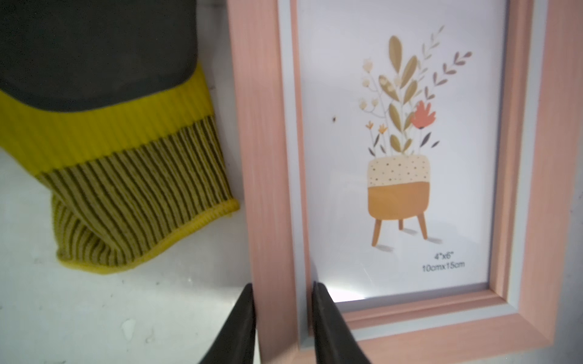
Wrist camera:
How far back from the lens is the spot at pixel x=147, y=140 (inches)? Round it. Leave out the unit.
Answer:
3
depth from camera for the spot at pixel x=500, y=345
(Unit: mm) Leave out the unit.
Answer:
101
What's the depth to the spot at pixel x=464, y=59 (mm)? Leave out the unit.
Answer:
93
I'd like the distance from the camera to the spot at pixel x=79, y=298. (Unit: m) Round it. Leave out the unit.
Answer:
0.10
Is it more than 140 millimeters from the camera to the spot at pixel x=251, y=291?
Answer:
no
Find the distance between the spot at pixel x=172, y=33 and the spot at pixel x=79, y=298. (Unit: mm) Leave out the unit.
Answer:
120
